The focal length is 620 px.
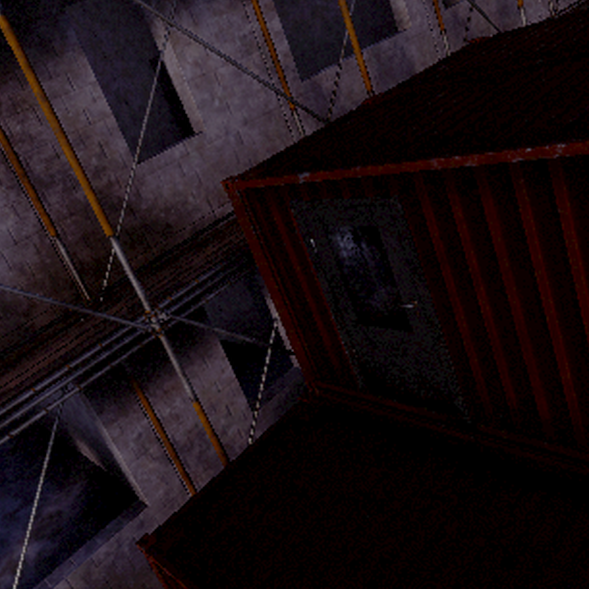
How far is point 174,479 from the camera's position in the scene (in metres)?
8.43

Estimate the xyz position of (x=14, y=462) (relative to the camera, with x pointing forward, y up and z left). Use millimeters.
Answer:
(12769, -3479, 5874)

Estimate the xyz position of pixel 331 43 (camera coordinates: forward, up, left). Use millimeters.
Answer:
(17896, 7380, -1027)

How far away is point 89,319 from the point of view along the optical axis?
6.67m

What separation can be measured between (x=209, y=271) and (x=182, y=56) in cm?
331

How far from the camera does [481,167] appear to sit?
4098mm

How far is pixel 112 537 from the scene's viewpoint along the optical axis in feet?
25.9

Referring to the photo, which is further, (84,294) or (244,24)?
(244,24)

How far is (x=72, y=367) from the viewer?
18.3 ft

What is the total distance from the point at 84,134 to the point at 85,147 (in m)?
0.16

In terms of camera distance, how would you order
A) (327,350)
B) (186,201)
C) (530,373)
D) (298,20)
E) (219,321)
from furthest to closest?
(298,20), (219,321), (186,201), (327,350), (530,373)

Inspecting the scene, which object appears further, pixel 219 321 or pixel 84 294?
pixel 219 321

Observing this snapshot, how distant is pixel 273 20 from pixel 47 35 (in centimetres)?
342

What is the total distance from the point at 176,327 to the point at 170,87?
4.98 meters

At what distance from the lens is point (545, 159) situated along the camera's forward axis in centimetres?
378

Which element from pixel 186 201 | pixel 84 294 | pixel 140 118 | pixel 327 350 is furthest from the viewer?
pixel 140 118

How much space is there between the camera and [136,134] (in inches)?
481

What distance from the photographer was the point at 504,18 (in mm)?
12796

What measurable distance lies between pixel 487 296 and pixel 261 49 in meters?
5.79

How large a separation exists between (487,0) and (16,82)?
380 inches

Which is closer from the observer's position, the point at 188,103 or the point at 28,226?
the point at 28,226

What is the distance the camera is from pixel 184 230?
323 inches

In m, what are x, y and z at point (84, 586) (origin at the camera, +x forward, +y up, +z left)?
(7.68, -3.60, 2.63)
